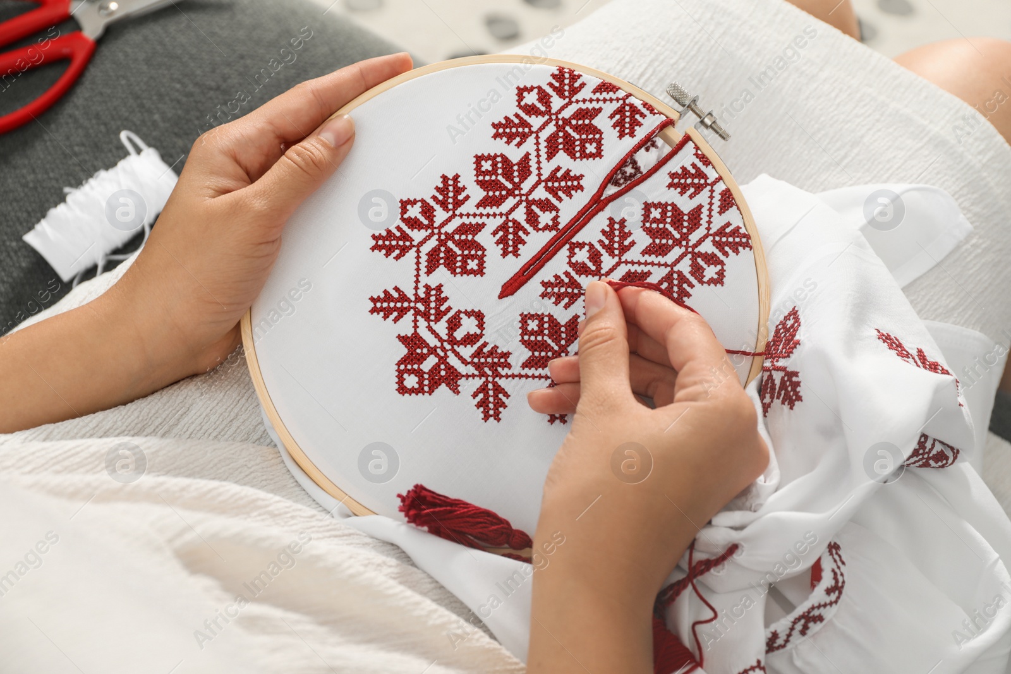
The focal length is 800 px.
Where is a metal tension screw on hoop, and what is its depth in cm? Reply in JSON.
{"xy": [696, 110], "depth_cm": 29.6}
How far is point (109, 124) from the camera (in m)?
0.377
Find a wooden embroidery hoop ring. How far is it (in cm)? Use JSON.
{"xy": [662, 134], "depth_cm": 28.6}
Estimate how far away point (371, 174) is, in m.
0.288
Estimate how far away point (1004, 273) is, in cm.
34.3
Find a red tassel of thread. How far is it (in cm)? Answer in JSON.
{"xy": [460, 520], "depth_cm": 27.0}
